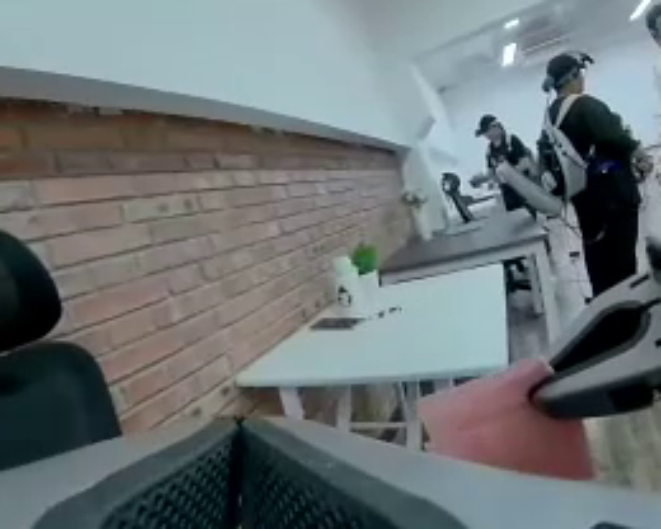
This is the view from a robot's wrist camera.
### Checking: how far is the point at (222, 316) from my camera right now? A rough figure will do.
The point at (222, 316) sits about 104 centimeters away.

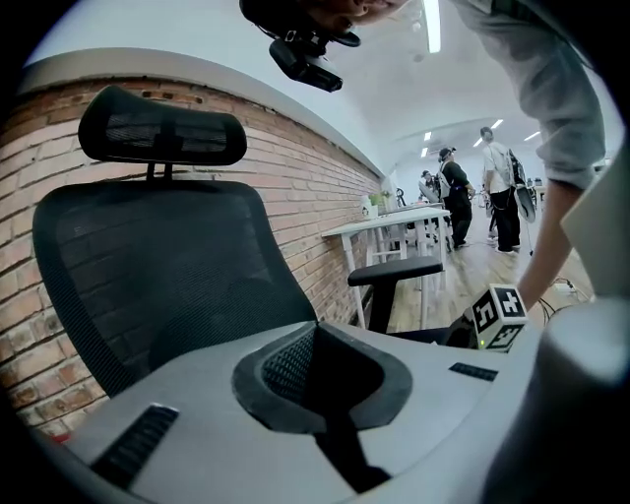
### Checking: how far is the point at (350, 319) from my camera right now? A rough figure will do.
The point at (350, 319) sits about 111 centimeters away.

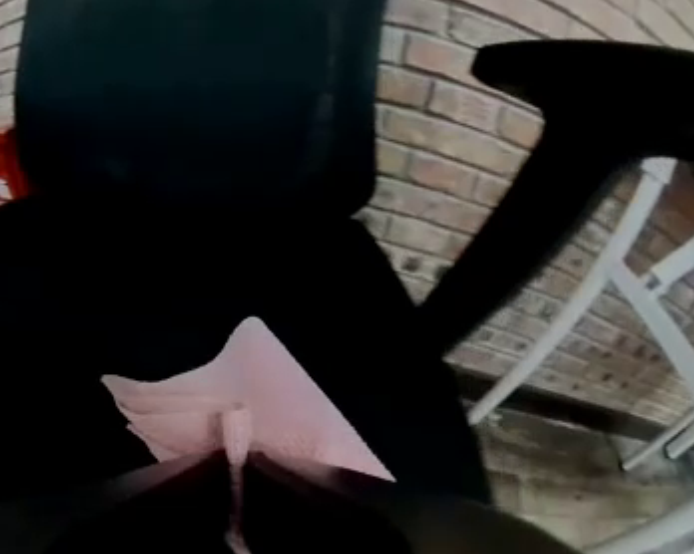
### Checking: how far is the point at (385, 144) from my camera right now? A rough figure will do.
The point at (385, 144) sits about 54 centimeters away.

